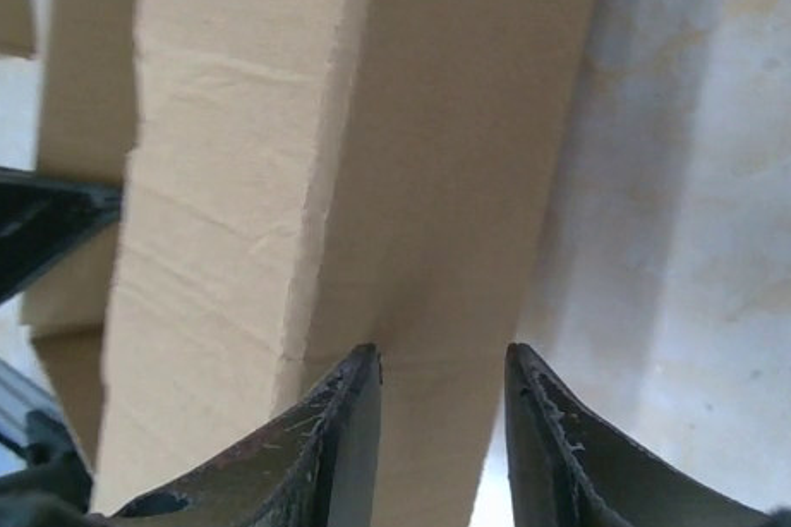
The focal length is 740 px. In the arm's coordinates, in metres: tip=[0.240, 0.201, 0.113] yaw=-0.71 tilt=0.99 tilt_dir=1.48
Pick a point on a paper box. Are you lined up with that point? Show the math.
Paper box: at (362, 18)
Going straight down, the gripper lands at: (666, 293)
Offset right in the image ≈ -0.007 m
Offset up in the image ≈ 0.065 m
Image right, in the arm's axes = (cos(yaw), sin(yaw)) = (cos(-0.71), sin(-0.71)) = (0.758, -0.652)
Image up, in the arm's axes = (-sin(yaw), cos(yaw)) = (0.652, 0.758)
Move = offset right × image right + offset up × image up = -0.007 × (0.758, -0.652) + 0.065 × (0.652, 0.758) = (0.037, 0.054) m
New position = tip + move = (0.240, 0.201) + (0.037, 0.054) = (0.277, 0.255) m
Length of the move = √(0.037² + 0.054²) = 0.065 m
Lined up (within 0.02 m)? 0.065 ≥ 0.02, so no
